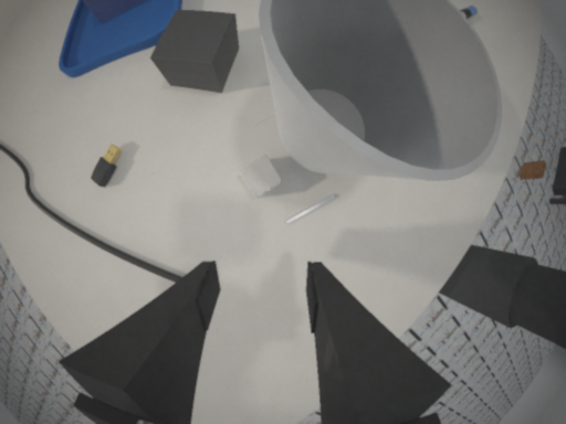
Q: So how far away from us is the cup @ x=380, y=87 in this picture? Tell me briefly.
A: The cup @ x=380, y=87 is at a depth of 12.3 centimetres.
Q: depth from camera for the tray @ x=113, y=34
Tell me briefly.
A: The tray @ x=113, y=34 sits 13.3 centimetres from the camera.
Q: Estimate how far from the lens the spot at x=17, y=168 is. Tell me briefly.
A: Measured from the camera, the spot at x=17, y=168 is 12.9 centimetres away.
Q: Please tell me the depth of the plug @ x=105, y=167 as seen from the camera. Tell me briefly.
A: Measured from the camera, the plug @ x=105, y=167 is 13.3 centimetres away.
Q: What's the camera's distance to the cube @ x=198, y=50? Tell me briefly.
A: The range from the camera to the cube @ x=198, y=50 is 10.7 centimetres.
